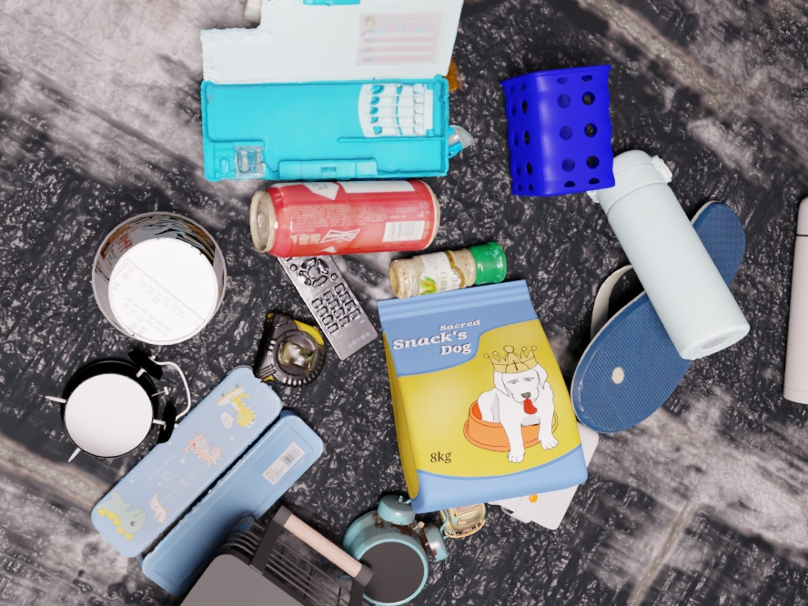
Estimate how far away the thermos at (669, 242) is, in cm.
80.1
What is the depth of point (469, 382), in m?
0.747
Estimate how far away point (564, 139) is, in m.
0.763
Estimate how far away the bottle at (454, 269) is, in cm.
81.7
